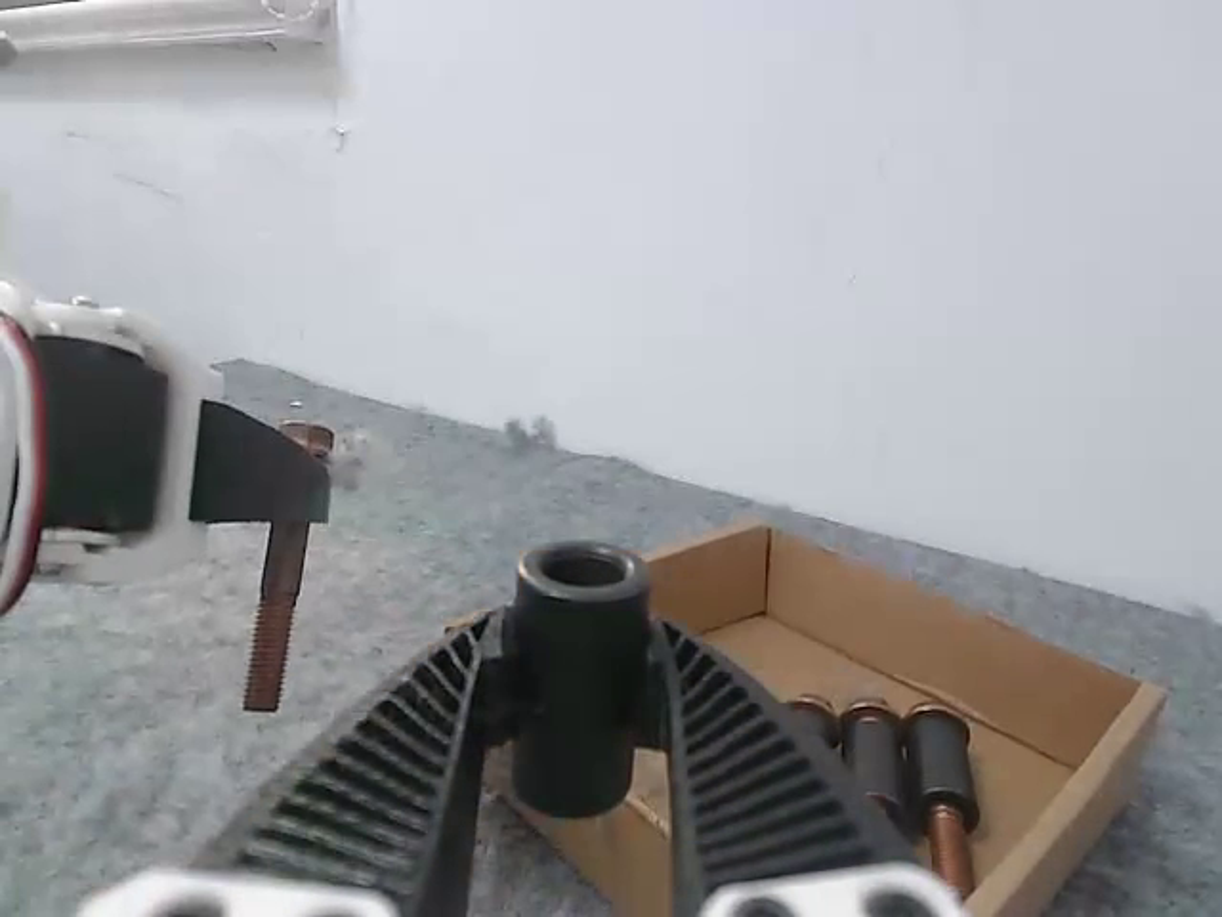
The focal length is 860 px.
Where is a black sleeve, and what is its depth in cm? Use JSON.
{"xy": [577, 669], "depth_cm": 11.1}
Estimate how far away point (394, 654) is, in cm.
31.1
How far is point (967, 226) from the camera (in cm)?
39.2
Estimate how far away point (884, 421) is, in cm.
43.3
